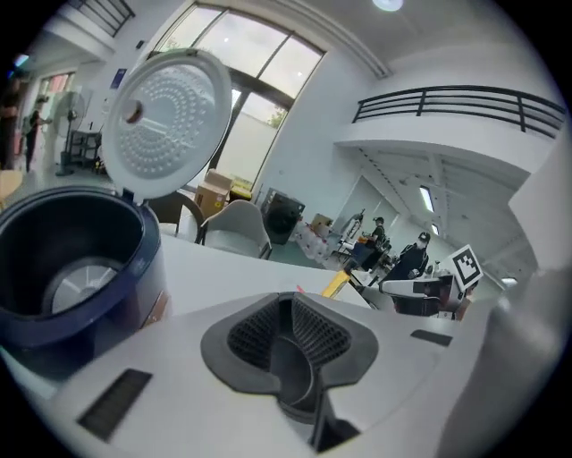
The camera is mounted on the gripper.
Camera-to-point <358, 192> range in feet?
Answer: 14.0 feet
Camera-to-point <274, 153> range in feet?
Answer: 9.8 feet
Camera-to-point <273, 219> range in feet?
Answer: 8.3 feet
